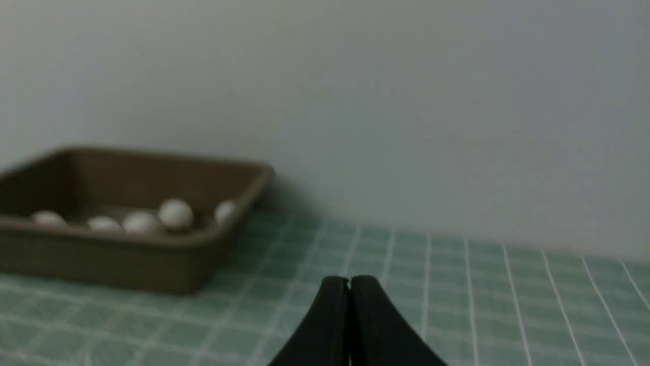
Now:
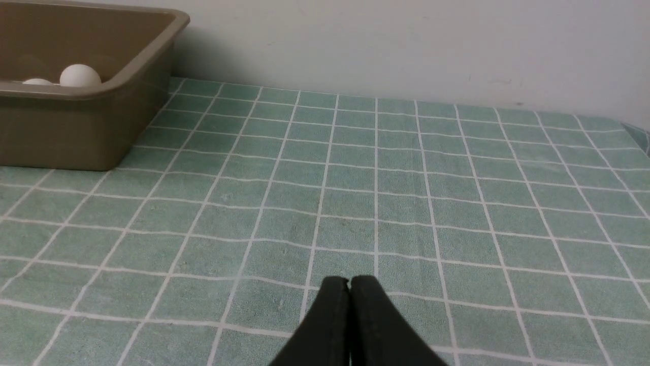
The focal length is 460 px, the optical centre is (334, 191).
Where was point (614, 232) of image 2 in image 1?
out of view
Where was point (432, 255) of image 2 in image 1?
out of view
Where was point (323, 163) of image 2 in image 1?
hidden
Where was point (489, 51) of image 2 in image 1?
[535, 199]
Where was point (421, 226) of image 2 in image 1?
out of view
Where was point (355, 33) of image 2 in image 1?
[409, 178]
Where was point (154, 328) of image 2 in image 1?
out of view
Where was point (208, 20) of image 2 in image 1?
[284, 163]
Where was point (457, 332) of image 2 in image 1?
out of view
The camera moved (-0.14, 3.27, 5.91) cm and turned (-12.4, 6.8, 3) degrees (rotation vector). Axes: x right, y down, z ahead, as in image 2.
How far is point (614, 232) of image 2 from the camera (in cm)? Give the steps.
In image 1: out of view, so can't triangulate
Depth by eye ≈ 38.5 cm
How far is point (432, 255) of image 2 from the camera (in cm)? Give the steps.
In image 1: out of view, so can't triangulate
Depth by eye ≈ 34.9 cm
